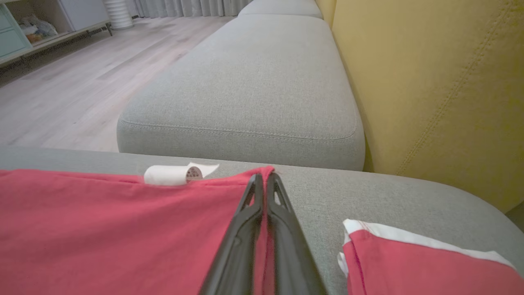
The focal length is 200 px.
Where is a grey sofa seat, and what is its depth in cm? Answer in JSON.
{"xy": [250, 103], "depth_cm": 41.3}
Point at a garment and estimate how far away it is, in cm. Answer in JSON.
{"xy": [399, 263], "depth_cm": 13.6}
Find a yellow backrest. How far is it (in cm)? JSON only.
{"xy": [432, 51], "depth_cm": 28.6}
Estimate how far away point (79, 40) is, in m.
2.19
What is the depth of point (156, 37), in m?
2.11
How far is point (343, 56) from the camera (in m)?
0.75
